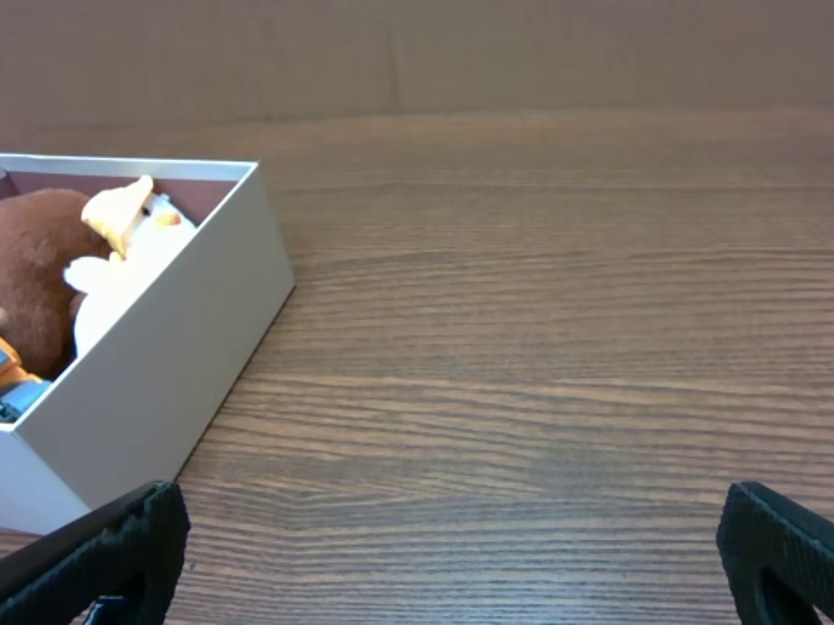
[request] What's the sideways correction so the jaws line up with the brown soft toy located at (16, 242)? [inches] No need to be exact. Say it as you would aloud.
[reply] Left by nine inches
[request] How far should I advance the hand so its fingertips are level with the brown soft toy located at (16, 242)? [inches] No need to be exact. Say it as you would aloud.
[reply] Nine inches
